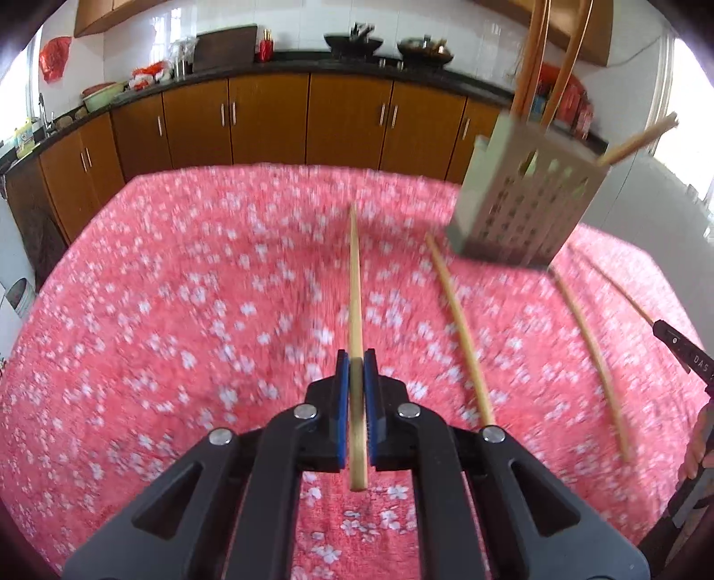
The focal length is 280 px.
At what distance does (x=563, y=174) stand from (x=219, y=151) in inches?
55.51

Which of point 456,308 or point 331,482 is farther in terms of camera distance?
point 456,308

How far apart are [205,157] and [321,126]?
616 millimetres

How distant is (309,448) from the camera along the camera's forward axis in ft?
0.219

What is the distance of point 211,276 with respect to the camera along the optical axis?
0.194 meters

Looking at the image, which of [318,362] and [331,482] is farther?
[318,362]

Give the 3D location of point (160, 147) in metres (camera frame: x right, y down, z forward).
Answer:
(-1.021, -0.753, 1.016)

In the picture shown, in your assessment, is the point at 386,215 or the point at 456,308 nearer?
the point at 456,308

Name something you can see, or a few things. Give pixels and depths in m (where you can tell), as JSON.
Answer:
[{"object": "red floral tablecloth", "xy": [178, 312], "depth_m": 0.167}, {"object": "grey perforated utensil holder", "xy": [526, 210], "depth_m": 0.203}, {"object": "long bamboo chopstick", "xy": [354, 286]}]

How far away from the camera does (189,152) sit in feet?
3.560

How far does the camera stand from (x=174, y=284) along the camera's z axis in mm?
184

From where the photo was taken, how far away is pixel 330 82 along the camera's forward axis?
946 millimetres

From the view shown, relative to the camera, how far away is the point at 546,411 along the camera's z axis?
147mm

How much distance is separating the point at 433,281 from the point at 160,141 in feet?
5.031

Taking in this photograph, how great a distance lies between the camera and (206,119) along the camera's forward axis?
0.976 meters

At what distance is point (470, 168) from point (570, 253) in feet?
0.739

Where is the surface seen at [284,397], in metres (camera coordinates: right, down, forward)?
(-0.040, 0.059, 0.142)

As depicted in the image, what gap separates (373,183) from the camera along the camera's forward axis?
1.069 feet
